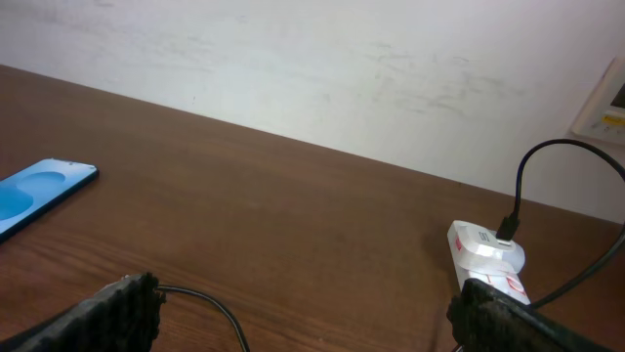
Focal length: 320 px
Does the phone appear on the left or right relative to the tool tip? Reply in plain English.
Left.
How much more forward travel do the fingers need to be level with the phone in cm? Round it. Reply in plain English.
That'd be 26 cm.
